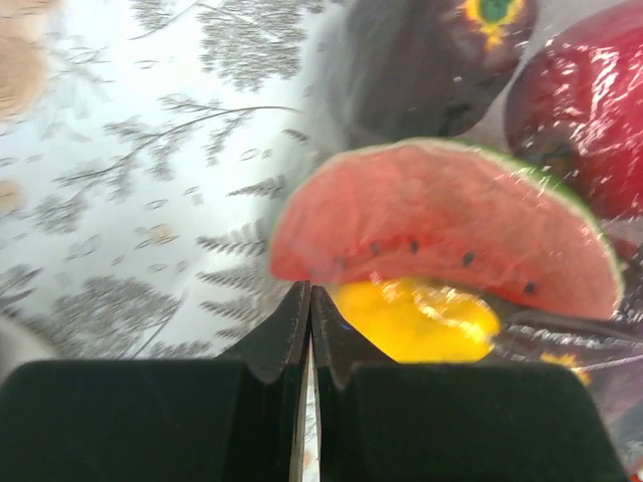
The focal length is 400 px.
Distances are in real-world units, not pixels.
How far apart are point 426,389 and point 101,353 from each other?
8.47 inches

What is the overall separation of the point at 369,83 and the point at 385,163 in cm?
3.3

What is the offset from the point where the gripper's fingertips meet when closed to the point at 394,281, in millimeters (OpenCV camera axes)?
(36, -2, 22)

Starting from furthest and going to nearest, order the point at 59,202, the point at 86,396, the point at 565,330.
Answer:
the point at 59,202
the point at 565,330
the point at 86,396

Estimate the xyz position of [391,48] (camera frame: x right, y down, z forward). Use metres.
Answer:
(0.029, -0.074, 0.148)

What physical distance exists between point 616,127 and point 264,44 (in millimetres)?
145

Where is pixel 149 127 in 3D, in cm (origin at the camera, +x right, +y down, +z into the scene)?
(-7.5, -5.3, 17.8)

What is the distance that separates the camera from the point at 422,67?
0.467ft

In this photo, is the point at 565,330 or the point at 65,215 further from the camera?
the point at 65,215

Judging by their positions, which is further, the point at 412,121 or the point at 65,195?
the point at 65,195

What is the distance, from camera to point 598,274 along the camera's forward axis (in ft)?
0.450

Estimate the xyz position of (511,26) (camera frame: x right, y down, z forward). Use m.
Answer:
(0.066, -0.073, 0.130)

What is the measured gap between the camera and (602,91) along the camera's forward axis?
0.127 metres

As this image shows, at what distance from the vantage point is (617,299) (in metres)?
0.138

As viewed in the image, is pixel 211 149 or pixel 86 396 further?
pixel 211 149

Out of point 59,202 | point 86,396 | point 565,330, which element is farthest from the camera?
point 59,202

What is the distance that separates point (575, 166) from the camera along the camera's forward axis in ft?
0.447

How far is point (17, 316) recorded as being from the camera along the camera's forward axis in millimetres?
184

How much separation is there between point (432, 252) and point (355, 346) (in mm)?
86

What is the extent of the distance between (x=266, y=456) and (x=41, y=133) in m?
0.174

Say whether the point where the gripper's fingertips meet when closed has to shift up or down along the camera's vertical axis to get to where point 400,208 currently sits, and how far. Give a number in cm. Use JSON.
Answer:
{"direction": "up", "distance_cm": 3.3}

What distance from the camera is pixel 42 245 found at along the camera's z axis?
17.8 centimetres

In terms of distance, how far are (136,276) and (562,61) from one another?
201 millimetres

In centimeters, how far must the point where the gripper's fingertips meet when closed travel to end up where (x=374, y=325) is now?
4.2

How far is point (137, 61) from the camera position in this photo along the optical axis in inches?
6.60

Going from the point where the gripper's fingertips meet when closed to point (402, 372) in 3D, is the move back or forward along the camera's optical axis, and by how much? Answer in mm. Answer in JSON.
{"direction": "back", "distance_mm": 116}

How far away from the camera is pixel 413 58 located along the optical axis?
5.64 inches
